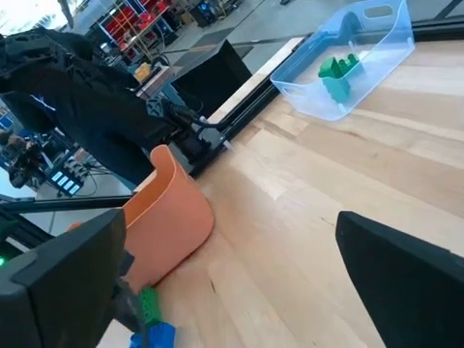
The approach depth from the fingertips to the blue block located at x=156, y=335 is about 20 cm.
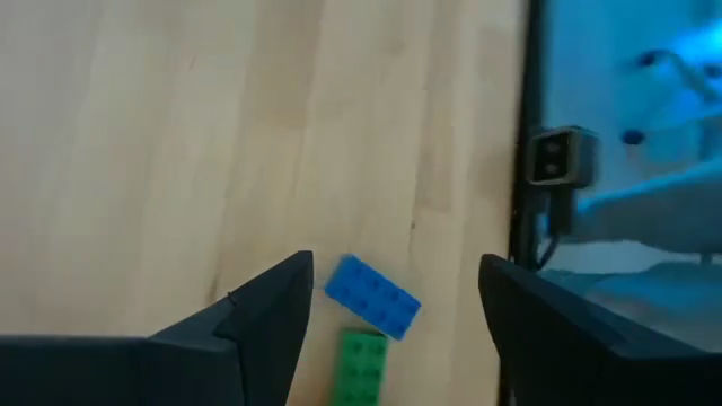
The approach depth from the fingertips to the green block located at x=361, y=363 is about 11 cm.
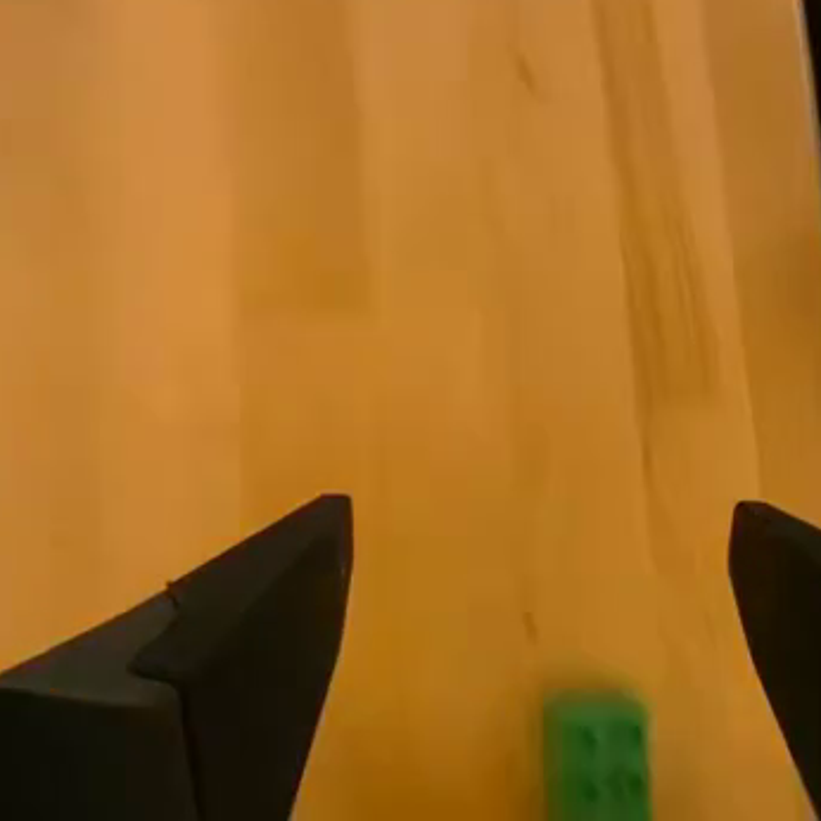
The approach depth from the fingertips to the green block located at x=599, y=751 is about 11 cm.
